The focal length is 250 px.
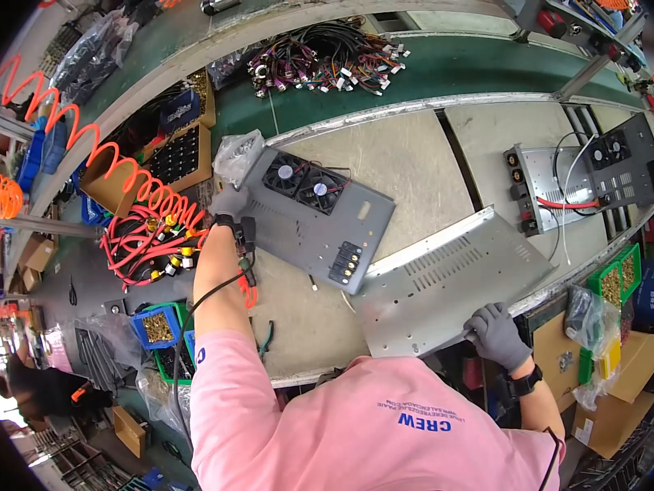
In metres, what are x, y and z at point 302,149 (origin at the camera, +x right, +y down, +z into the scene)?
(-0.069, -0.259, 0.641)

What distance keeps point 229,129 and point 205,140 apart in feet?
0.27

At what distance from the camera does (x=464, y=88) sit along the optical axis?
601mm

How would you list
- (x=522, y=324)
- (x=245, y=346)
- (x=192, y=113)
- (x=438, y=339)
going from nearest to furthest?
(x=245, y=346) → (x=438, y=339) → (x=522, y=324) → (x=192, y=113)

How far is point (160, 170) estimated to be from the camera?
63.4cm

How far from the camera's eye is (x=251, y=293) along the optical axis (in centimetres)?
61.1

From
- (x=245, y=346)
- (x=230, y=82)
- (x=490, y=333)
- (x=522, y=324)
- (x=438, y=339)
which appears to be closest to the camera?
(x=245, y=346)

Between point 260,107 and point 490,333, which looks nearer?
point 490,333

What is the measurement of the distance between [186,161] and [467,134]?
816 millimetres

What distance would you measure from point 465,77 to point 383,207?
56.2cm

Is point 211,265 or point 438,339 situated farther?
point 438,339

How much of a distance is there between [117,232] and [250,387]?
904 millimetres

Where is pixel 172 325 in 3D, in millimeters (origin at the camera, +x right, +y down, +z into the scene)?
(-412, 213, 552)

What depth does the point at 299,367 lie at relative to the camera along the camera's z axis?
23.83 inches

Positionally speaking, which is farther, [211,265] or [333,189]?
[333,189]

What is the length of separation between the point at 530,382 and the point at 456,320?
199 millimetres

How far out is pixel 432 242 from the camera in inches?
22.75

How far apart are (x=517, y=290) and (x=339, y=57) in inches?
29.35

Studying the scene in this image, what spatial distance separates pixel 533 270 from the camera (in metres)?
0.41

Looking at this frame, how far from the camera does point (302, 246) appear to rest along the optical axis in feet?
1.93

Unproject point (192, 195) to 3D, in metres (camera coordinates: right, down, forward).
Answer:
(-0.410, -0.148, 0.675)

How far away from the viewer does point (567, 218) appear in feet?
1.75

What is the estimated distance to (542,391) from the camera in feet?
0.82
